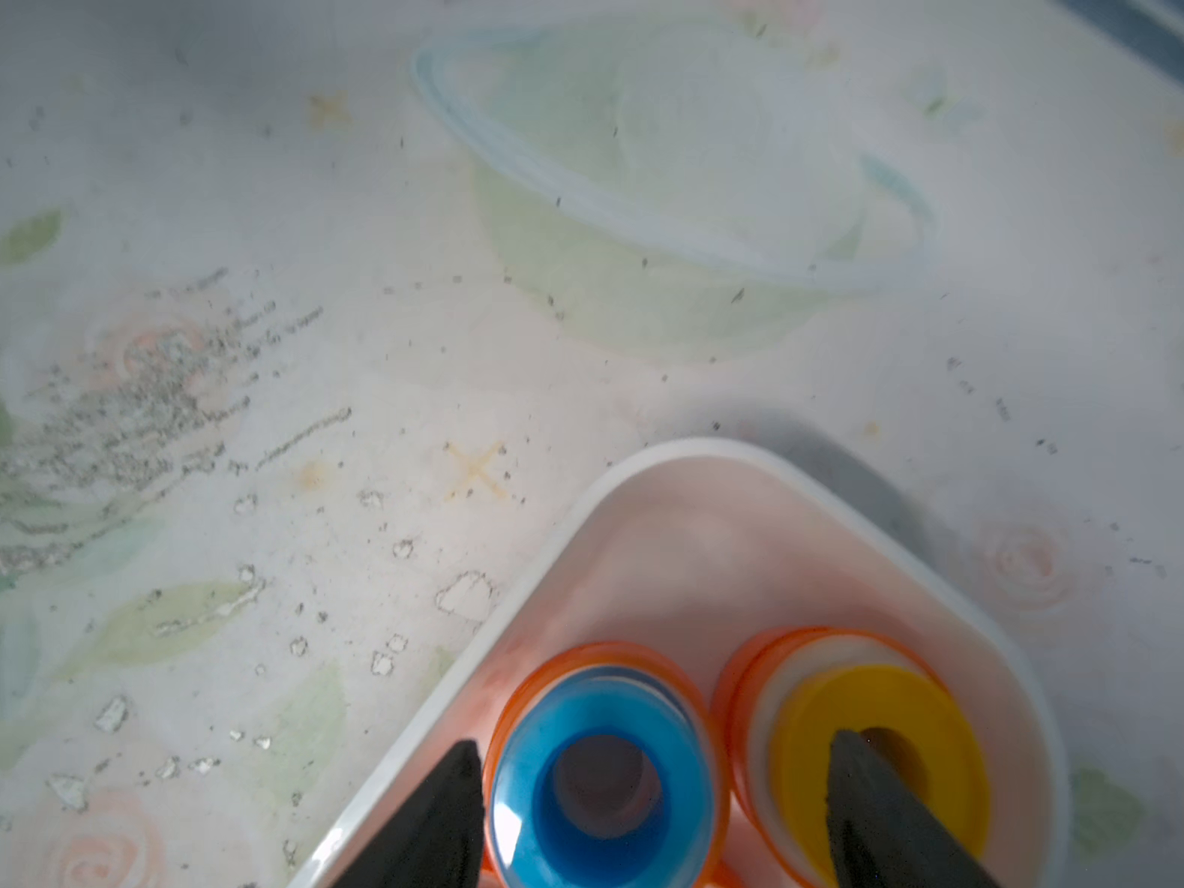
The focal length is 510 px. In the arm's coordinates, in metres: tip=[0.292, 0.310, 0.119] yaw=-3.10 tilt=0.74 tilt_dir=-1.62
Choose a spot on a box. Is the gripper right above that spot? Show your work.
Box: at (693, 459)
Going straight down, the gripper lands at: (631, 710)
Gap right in the image ≈ 0.018 m
Gap up in the image ≈ 0.067 m
Image right, in the arm's axes = (cos(yaw), sin(yaw)) = (cos(-3.10), sin(-3.10)) = (-0.999, -0.042)
Image up, in the arm's axes = (-sin(yaw), cos(yaw)) = (0.042, -0.999)
Move = gap right × image right + gap up × image up = 0.018 × (-0.999, -0.042) + 0.067 × (0.042, -0.999) = (-0.015, -0.068) m
Goal = tip + move = (0.292, 0.310) + (-0.015, -0.068) = (0.277, 0.242) m
Length of the move = √((-0.015)² + (-0.068)²) = 0.070 m
Lined up (within 0.02 m)? 0.070 ≥ 0.02, so no
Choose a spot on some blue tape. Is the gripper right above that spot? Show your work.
Blue tape: at (592, 703)
Going straight down, the gripper lands at: (631, 710)
Gap right in the image ≈ -0.011 m
Gap up in the image ≈ 0.002 m
Image right, in the arm's axes = (cos(yaw), sin(yaw)) = (cos(-3.10), sin(-3.10)) = (-0.999, -0.042)
Image up, in the arm's axes = (-sin(yaw), cos(yaw)) = (0.042, -0.999)
Move = gap right × image right + gap up × image up = -0.011 × (-0.999, -0.042) + 0.002 × (0.042, -0.999) = (0.011, -0.002) m
Goal = tip + move = (0.292, 0.310) + (0.011, -0.002) = (0.303, 0.308) m
Length of the move = √(0.011² + (-0.002)²) = 0.011 m
Lined up (within 0.02 m)? 0.011 < 0.02, so yes
